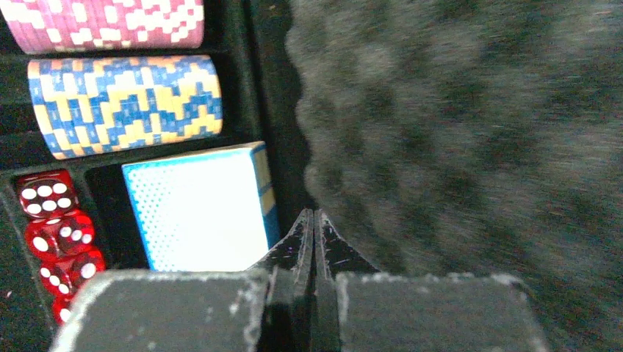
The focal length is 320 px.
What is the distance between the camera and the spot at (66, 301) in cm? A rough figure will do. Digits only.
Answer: 14
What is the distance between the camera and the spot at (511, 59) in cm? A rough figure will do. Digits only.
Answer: 9
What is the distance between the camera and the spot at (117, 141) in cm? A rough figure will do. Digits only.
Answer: 13
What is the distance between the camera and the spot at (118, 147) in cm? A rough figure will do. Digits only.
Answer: 13
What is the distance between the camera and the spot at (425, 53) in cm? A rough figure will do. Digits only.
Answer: 11
